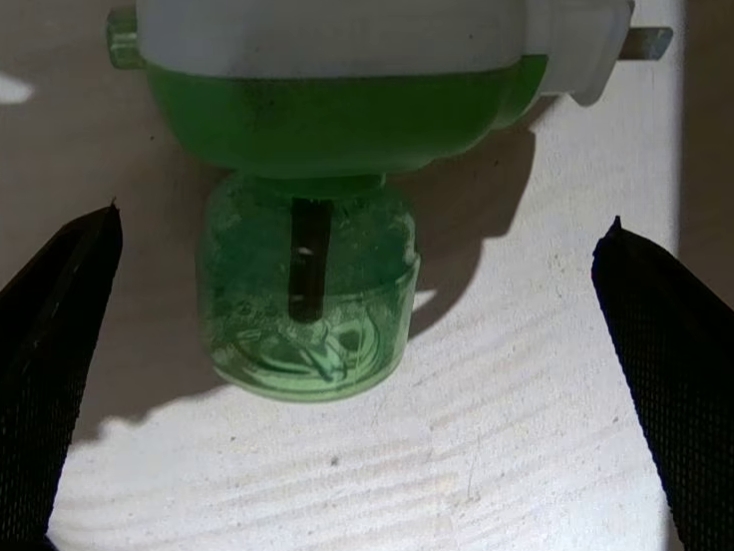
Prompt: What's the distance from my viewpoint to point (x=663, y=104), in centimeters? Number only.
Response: 16.8

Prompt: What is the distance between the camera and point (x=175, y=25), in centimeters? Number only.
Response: 9.0

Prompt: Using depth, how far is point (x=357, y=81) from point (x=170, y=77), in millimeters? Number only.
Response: 28

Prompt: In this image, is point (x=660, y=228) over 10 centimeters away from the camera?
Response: Yes.

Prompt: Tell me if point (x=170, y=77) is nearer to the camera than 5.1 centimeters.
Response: No.

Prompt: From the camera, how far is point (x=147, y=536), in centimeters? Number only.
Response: 19.1

